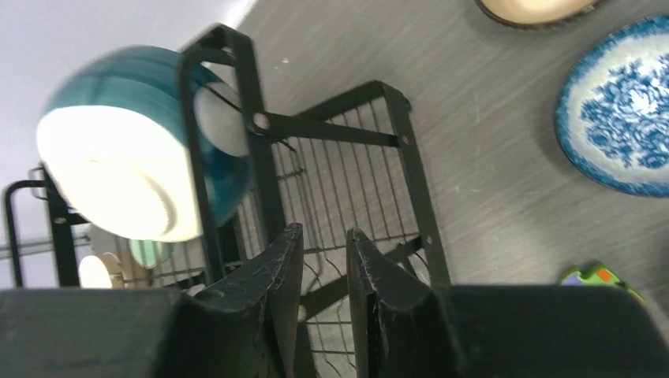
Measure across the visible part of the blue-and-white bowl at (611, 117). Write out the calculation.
Real size: about 10.5 cm
Edges: (612, 34), (612, 187)
Size in pixels = 187 - 34 = 153 px
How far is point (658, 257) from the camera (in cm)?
26.5
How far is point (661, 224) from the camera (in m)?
0.263
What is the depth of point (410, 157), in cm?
33.5
